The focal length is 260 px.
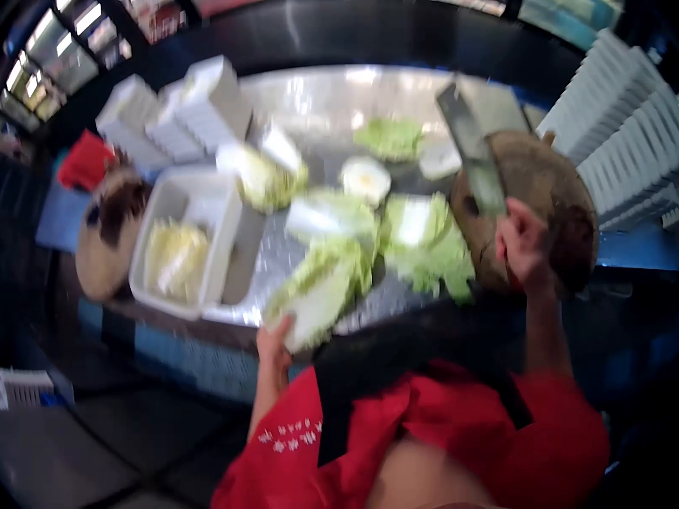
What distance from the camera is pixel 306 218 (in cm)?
58.8

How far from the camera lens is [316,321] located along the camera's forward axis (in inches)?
20.14

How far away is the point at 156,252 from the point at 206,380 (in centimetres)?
109.4

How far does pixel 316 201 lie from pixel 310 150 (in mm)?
158

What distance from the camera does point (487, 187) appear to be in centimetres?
31.9

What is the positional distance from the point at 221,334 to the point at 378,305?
1178 millimetres

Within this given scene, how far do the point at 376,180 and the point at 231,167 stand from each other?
33.3cm

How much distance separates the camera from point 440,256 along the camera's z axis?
49.4 cm

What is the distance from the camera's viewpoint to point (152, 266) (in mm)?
489

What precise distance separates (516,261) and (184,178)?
2.904ft

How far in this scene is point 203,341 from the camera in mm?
1341

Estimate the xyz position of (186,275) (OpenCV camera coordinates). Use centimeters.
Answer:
(-34.4, 4.8, 51.8)

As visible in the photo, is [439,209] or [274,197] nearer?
[439,209]

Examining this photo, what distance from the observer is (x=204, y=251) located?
0.530 meters

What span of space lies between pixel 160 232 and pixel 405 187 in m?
0.594

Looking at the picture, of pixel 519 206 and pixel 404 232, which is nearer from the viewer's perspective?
pixel 519 206

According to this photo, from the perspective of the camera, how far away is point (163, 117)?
53.8 cm

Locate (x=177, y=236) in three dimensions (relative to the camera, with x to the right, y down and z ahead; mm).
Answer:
(-367, -41, 512)

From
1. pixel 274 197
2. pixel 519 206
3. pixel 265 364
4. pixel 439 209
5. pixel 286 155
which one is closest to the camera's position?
pixel 519 206

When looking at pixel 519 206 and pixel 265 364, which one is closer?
pixel 519 206

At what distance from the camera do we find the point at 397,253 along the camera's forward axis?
53.6 centimetres

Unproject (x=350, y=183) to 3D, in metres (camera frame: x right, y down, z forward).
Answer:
(0.025, -0.158, 0.567)

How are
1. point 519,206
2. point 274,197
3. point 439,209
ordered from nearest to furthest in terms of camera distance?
point 519,206, point 439,209, point 274,197
